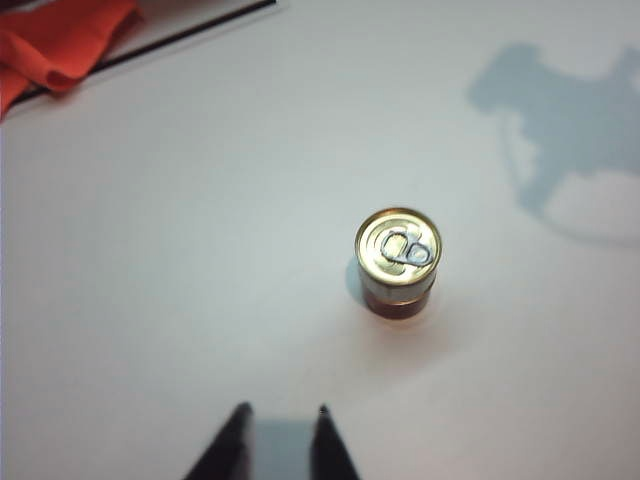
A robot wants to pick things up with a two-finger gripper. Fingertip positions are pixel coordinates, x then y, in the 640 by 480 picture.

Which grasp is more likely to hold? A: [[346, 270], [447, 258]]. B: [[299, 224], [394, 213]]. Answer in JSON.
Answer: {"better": "A", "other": "slips"}

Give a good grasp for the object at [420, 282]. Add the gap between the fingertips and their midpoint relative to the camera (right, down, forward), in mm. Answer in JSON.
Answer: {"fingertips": [[341, 260], [453, 269]], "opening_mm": 77, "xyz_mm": [47, 16, 313]}

